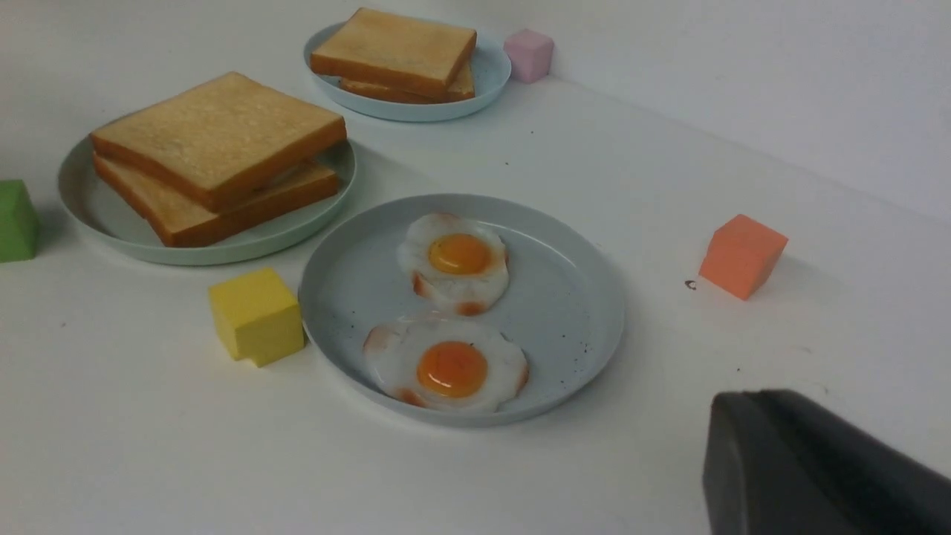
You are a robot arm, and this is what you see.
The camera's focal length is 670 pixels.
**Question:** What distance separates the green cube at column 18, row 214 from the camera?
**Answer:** Around 38.4 cm.

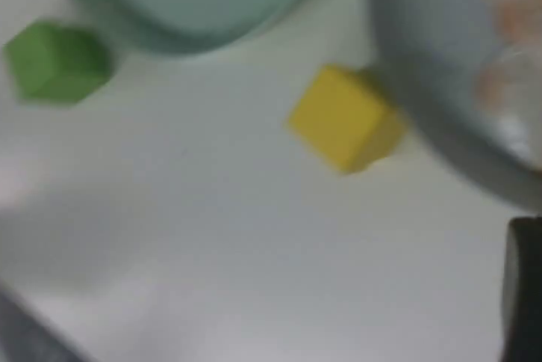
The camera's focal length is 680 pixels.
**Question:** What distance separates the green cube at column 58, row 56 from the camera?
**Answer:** Around 35.3 cm.

